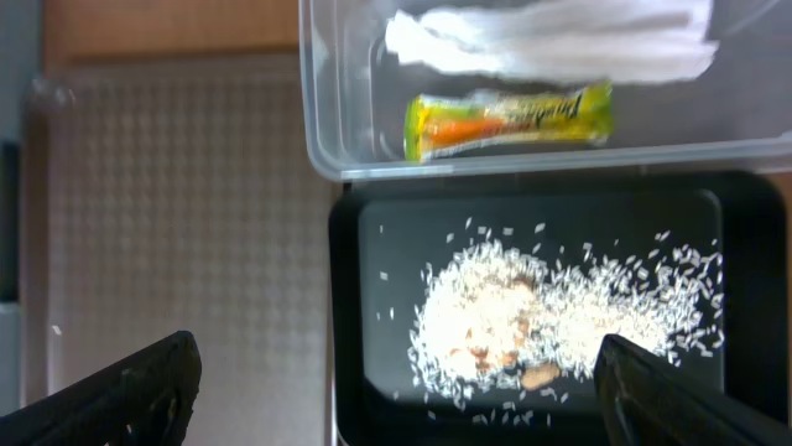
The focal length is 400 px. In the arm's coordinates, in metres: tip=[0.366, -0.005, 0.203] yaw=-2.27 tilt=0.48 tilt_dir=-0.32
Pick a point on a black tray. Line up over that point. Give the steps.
Black tray: at (722, 206)
Where the gripper would land: (446, 274)
Offset right in the image ~ 0.178 m
Offset up in the image ~ 0.049 m
Image right, in the arm's axes = (cos(yaw), sin(yaw)) = (cos(-2.27), sin(-2.27)) = (-0.644, -0.765)
Image up, in the arm's axes = (-sin(yaw), cos(yaw)) = (0.765, -0.644)
Move = offset right * image right + offset up * image up = 0.178 * (-0.644, -0.765) + 0.049 * (0.765, -0.644) = (-0.077, -0.168) m
Target = tip + move = (0.366, -0.005) + (-0.077, -0.168) = (0.289, -0.173) m
Length of the move = sqrt((-0.077)**2 + (-0.168)**2) = 0.185 m
Lined up to begin with (within 0.02 m)? 0.185 >= 0.02, so no
